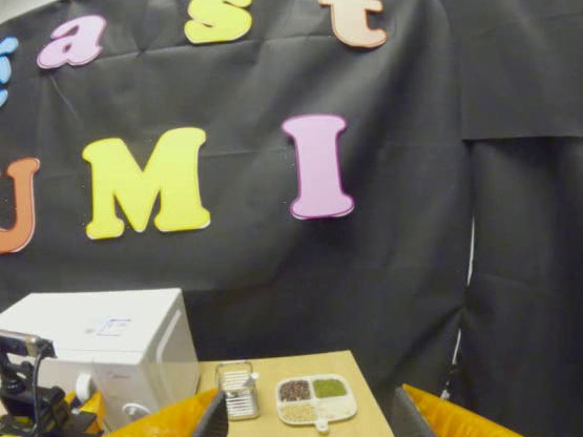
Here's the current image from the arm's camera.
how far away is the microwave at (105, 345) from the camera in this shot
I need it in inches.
16.6 inches
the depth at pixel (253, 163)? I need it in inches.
35.0 inches
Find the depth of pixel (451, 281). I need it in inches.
37.6 inches
